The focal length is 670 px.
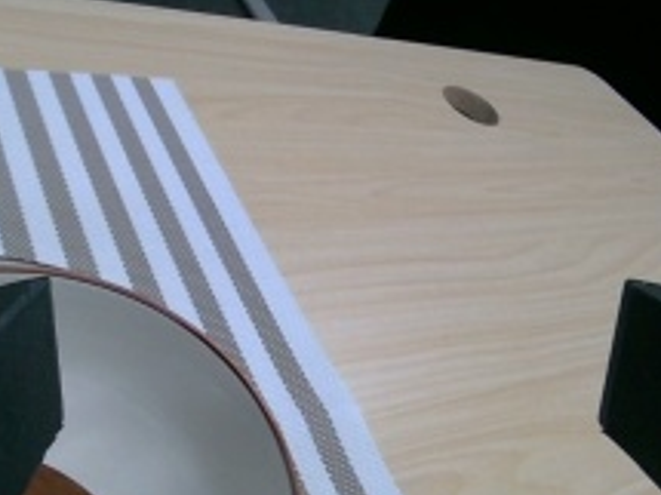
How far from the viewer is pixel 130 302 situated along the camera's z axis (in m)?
0.17

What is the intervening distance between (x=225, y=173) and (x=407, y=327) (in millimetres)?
121

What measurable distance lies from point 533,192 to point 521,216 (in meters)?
0.04

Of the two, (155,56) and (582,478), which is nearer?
(582,478)

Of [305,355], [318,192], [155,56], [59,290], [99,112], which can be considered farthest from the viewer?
[155,56]

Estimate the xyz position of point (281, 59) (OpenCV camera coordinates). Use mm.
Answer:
(-35, -128, 460)

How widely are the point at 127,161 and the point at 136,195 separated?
0.02 m

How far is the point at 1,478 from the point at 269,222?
0.855ft

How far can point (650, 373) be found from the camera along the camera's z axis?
0.09 meters

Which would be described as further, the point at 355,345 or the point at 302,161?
the point at 302,161

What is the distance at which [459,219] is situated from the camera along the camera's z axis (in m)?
0.41

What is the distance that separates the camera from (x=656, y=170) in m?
0.59

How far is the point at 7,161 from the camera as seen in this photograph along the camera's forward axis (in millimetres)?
286

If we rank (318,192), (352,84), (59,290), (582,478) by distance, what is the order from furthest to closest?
1. (352,84)
2. (318,192)
3. (582,478)
4. (59,290)

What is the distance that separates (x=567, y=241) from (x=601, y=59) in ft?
4.25

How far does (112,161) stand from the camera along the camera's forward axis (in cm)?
31.5

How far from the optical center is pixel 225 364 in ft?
0.55

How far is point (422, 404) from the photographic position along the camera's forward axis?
29.2cm

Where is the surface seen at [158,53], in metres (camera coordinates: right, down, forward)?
(-0.105, -0.117, 0.399)

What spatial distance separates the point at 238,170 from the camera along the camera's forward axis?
0.35m

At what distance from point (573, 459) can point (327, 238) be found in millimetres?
154

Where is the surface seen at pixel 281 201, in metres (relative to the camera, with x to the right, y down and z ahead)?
(-0.026, -0.024, 0.350)

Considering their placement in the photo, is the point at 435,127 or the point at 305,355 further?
the point at 435,127
